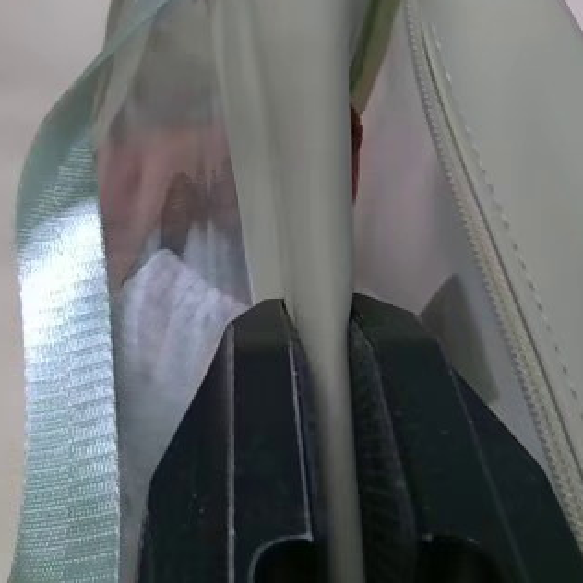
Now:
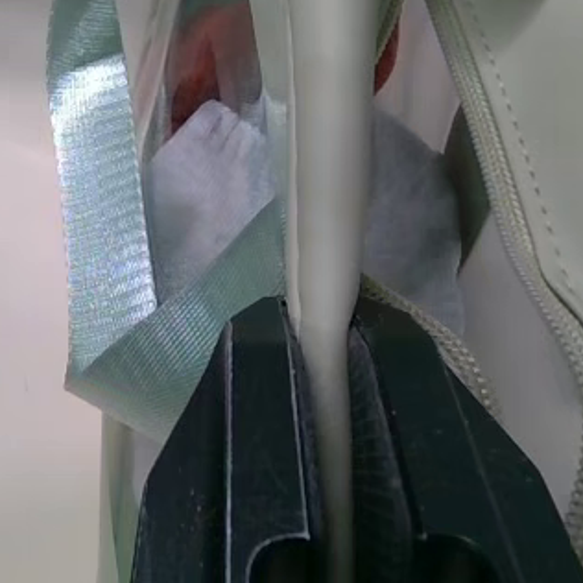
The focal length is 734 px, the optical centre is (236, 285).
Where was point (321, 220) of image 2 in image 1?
moved
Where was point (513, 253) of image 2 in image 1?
moved
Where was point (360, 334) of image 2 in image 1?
on the gripper
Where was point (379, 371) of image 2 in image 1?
on the gripper
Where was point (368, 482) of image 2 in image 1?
on the gripper
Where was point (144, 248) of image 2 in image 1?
moved
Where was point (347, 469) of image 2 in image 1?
on the gripper
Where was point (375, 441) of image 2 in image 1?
on the gripper
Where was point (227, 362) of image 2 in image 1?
on the gripper
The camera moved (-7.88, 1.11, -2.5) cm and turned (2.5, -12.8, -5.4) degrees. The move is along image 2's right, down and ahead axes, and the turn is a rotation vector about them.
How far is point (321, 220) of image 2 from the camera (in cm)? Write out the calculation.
Match in image 1: it moved, so can't triangulate
Depth: about 8.3 cm
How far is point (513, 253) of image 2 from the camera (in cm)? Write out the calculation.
Match in image 1: it moved, so can't triangulate
Depth: about 9.7 cm
